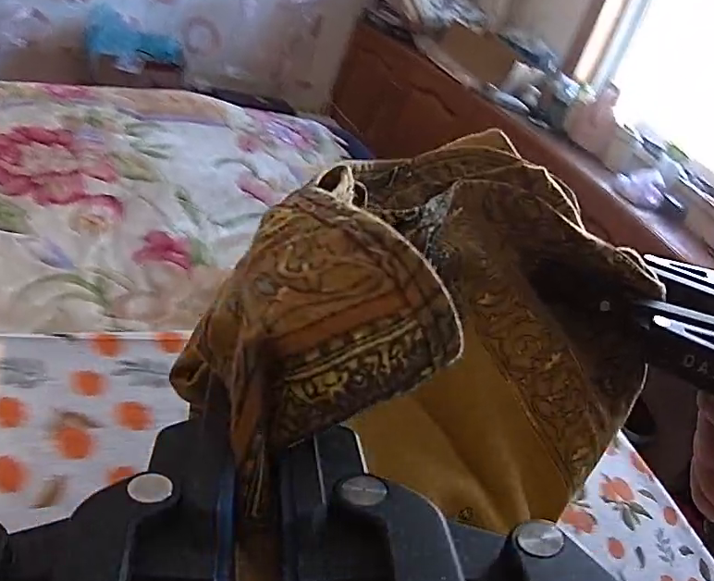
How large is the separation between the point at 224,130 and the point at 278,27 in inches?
35.50

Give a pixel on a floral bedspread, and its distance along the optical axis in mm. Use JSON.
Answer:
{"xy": [15, 192], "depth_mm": 783}

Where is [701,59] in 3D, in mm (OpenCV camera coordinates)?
(1200, -721, 1565)

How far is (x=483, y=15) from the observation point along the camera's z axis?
195.8cm

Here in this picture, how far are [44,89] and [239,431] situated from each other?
1267 millimetres

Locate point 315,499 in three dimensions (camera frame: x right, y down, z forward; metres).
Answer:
(-0.005, 0.032, 0.084)

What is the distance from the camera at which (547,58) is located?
6.130ft

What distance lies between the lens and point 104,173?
3.054ft

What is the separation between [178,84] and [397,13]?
34.87 inches

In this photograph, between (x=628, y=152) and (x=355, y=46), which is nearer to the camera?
(x=628, y=152)

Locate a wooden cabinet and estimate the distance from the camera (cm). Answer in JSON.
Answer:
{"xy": [420, 90], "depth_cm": 189.8}

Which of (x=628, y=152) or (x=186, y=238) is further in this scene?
(x=628, y=152)

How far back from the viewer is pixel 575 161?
1541 millimetres

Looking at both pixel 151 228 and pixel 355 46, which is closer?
pixel 151 228

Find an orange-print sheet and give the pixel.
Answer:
[80,413]

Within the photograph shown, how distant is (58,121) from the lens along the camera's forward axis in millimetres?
998

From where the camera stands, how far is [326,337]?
9.2 centimetres

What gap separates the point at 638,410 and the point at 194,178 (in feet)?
4.775

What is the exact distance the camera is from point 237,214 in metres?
1.020

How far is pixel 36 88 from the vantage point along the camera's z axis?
3.480 feet
